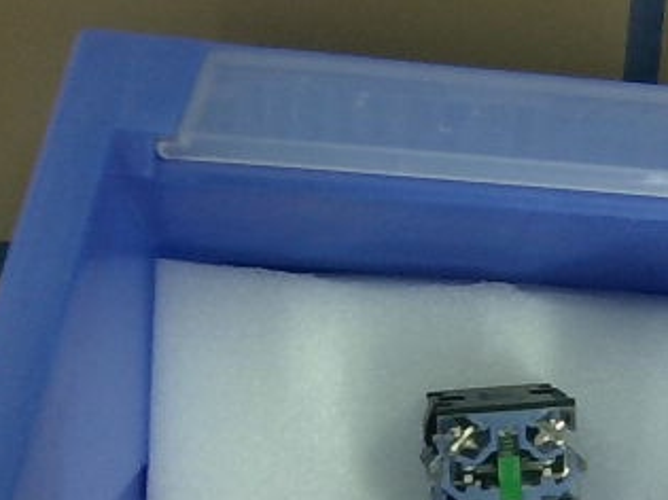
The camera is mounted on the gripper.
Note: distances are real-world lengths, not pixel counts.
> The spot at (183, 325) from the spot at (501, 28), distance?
119 millimetres
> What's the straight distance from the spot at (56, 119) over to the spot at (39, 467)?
77 millimetres
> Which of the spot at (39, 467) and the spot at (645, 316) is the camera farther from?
The spot at (645, 316)
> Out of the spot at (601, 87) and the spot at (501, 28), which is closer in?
The spot at (601, 87)
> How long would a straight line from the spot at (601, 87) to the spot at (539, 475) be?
91 millimetres
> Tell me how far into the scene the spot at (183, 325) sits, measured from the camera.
247 millimetres
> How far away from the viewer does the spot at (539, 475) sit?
220 millimetres
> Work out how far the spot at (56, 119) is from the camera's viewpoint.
212 millimetres
